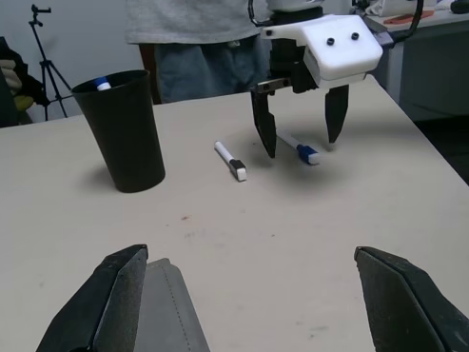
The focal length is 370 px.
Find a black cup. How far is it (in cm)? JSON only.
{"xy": [118, 113], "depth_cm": 35.7}
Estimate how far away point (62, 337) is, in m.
0.078
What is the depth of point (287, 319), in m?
0.228
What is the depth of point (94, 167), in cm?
49.6
